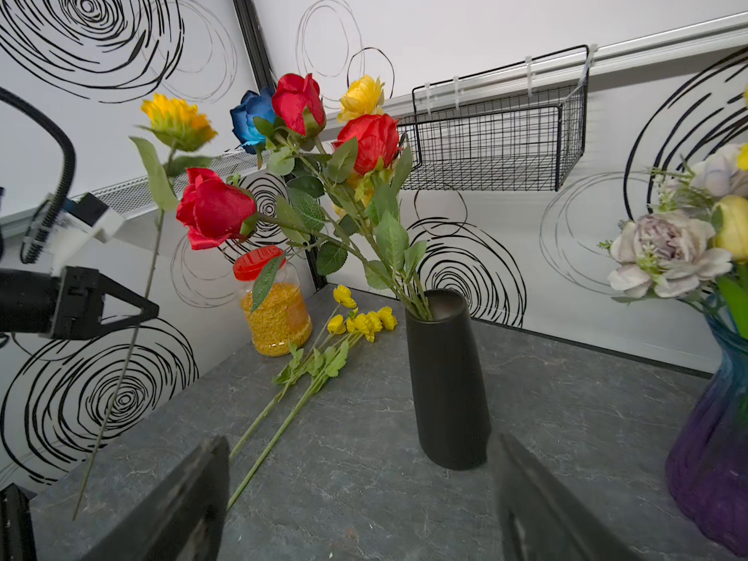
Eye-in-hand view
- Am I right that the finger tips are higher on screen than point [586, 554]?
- Yes
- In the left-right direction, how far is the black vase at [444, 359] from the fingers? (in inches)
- Right by 3.7 in
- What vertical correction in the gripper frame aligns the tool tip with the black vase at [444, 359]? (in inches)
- Down by 6.9 in
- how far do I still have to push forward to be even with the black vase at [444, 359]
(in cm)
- 23.1 cm
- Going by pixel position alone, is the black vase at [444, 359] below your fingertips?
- No
